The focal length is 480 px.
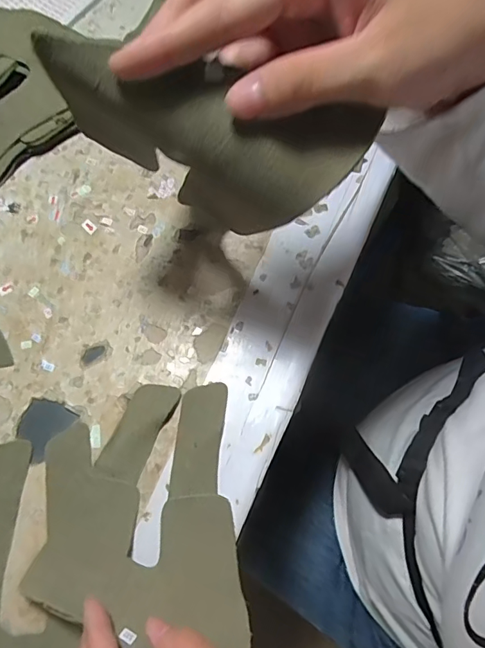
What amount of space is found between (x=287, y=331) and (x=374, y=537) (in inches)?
7.10

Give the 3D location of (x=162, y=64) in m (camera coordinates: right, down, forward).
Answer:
(-0.030, -0.096, 0.183)

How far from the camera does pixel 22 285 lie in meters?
0.345

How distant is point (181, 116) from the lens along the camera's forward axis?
198mm

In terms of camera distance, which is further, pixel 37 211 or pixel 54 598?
pixel 37 211

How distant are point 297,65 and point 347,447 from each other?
13.10 inches

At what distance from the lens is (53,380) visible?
321 millimetres

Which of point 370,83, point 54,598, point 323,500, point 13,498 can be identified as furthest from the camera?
point 323,500

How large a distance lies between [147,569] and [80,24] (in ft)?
1.408

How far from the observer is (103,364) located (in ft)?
1.066

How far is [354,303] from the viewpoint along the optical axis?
554mm

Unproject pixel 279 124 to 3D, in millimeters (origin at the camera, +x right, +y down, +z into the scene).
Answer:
(14, -77, 188)

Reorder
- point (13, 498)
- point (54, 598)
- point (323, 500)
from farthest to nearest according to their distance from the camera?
1. point (323, 500)
2. point (13, 498)
3. point (54, 598)

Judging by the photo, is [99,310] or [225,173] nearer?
[225,173]

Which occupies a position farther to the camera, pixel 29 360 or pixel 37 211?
pixel 37 211

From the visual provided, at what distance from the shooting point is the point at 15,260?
35.1 centimetres

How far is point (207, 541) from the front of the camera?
0.280 meters

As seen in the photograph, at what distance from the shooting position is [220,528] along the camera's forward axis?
0.284 metres

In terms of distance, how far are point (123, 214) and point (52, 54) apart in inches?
6.74

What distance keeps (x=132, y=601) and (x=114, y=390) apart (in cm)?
12.8

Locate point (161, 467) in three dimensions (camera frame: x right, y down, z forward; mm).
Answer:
(-52, 92, 301)

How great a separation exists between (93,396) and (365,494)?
0.227 metres

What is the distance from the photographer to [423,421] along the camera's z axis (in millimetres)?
371
